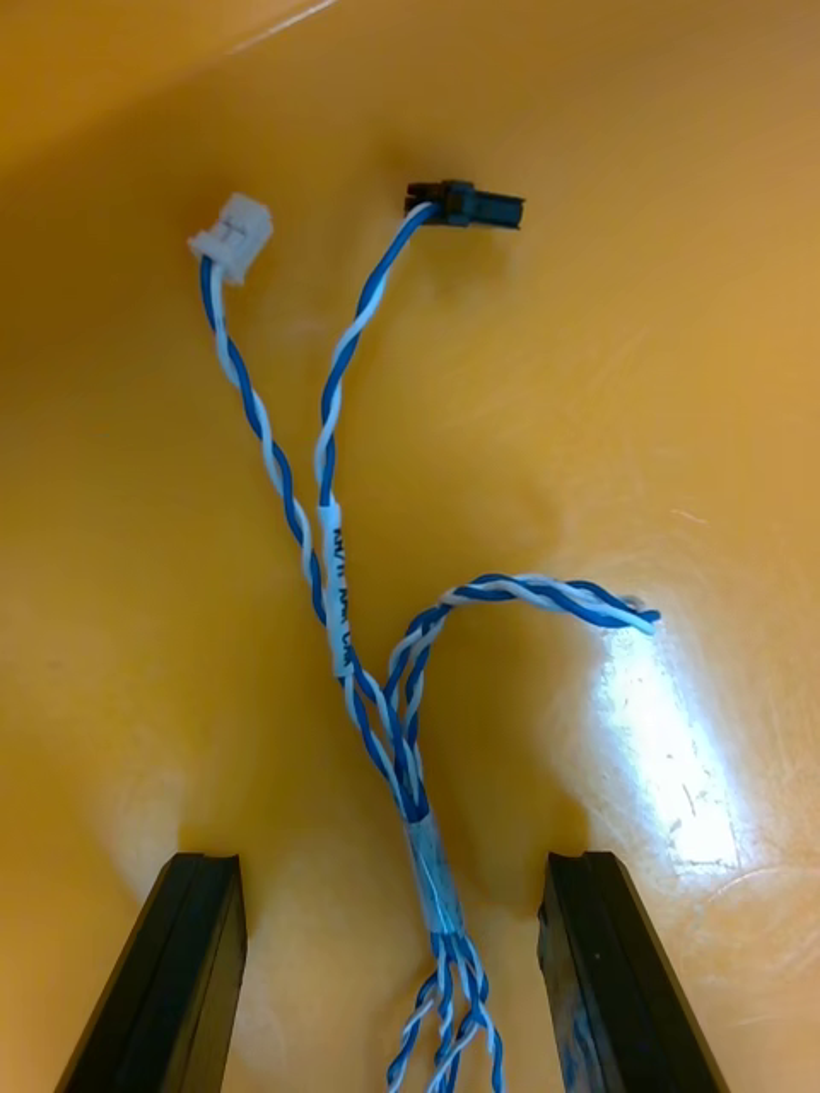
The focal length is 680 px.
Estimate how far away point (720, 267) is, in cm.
8.6
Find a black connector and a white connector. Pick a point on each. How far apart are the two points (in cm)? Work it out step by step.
Black connector: pixel (453, 202), depth: about 7.4 cm
White connector: pixel (240, 229), depth: about 7.6 cm
Difference across the image: about 2.4 cm
Depth difference = 7.6 - 7.4 = 0.2 cm
Distance = sqrt(difference across the image^2 + depth difference^2) = sqrt(2.4^2 + 0.2^2) = 2.4 cm
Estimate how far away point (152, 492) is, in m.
0.089
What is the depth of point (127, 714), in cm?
9.6
